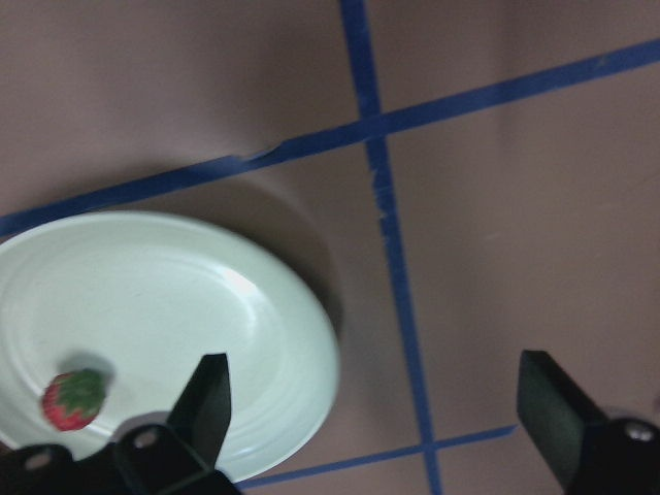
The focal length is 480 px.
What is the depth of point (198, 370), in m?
0.130
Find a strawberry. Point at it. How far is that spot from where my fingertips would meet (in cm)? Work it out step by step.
Where the fingertips would meet: at (372, 363), depth ≈ 15.9 cm
Strawberry: at (72, 401), depth ≈ 25.1 cm
Ahead = object depth - fingertip depth = 25.1 - 15.9 = 9.2 cm
Right of the fingertips ≈ -15.0 cm
Down from the fingertips ≈ 4.3 cm
Straight-line distance = √(ahead² + right² + down²) = √(9.2² + (-15.0)² + 4.3²) = 18.1 cm
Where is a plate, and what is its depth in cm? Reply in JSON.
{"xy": [131, 294], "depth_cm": 24.5}
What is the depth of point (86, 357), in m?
0.266
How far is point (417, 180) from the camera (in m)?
0.227
